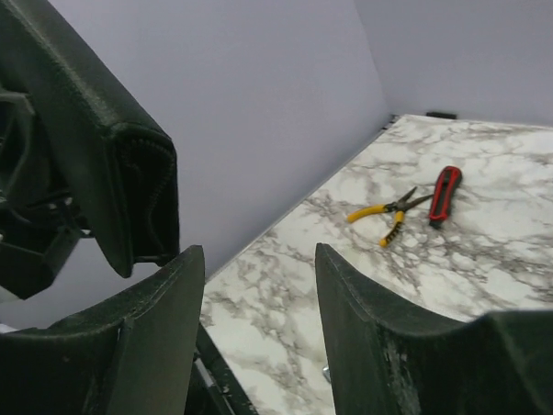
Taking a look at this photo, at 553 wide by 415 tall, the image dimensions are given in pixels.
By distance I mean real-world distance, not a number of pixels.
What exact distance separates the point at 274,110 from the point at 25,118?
660mm

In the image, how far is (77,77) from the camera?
0.321 feet

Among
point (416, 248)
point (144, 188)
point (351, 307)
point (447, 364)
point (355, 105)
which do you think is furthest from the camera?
point (355, 105)

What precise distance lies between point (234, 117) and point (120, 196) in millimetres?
675

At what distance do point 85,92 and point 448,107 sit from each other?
2.903ft

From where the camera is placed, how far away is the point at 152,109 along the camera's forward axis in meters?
0.66

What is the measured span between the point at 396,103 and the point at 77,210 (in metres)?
0.85

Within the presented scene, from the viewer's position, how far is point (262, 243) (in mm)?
791

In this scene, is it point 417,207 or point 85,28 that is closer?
point 85,28

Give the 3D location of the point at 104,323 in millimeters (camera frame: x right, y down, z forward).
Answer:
(-35, 24, 73)

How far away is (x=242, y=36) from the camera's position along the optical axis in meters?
0.71

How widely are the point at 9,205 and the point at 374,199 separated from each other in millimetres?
632

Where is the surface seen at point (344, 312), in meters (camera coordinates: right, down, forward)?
(0.016, 0.025, 0.086)

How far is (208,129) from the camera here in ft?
2.40

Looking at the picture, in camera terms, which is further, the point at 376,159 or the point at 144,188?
the point at 376,159

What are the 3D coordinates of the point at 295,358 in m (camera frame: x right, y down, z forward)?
(0.028, 0.228, 0.544)

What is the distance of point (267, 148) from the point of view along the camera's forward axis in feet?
2.68

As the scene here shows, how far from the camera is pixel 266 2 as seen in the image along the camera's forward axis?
719 millimetres

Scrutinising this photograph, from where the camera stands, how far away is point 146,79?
644mm

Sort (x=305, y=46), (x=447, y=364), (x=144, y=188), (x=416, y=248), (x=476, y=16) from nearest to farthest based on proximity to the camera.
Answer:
(x=447, y=364)
(x=144, y=188)
(x=416, y=248)
(x=476, y=16)
(x=305, y=46)

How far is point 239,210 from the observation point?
824 mm

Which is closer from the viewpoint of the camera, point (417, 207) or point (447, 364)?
point (447, 364)

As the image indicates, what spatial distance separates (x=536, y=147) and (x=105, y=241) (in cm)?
74.7
